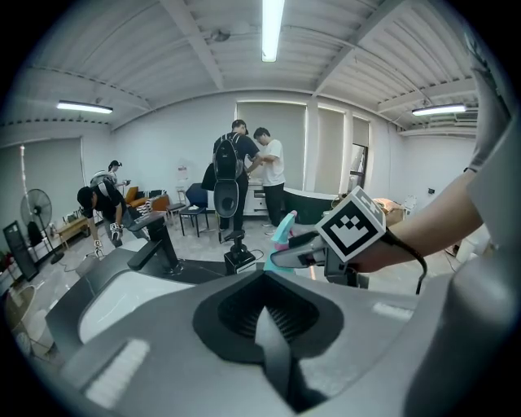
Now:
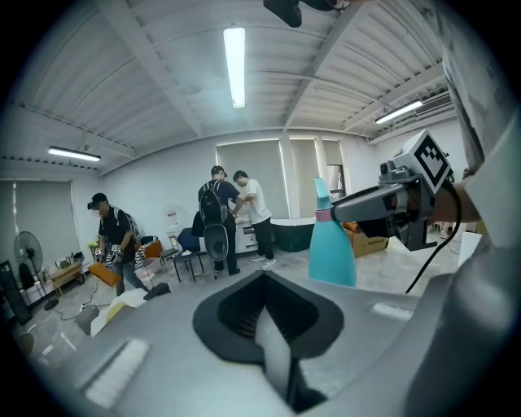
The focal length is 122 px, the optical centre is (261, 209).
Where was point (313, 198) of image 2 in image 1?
[332, 174]
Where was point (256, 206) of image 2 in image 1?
[273, 168]
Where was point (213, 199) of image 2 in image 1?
[230, 151]
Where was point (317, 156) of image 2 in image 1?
[343, 132]
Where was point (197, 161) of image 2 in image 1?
[214, 116]
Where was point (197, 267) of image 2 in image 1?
[202, 224]
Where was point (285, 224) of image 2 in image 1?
[298, 194]
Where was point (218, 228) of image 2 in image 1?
[230, 183]
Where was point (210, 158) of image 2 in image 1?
[229, 113]
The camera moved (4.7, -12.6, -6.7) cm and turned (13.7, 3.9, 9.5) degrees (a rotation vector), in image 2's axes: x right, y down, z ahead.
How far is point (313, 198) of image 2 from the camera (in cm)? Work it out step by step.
Match in image 1: (332, 174)
Lens distortion: too large to triangulate
Depth ≈ 292.2 cm
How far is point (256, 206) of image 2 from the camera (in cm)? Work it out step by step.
Match in image 1: (273, 168)
Lens distortion: small
Without the rotation = (273, 168) rotated by (-13.7, -3.9, -9.5) degrees = (260, 198)
Shift in y = 198 − 206 = -8 px, too small to triangulate
Depth ≈ 182.5 cm
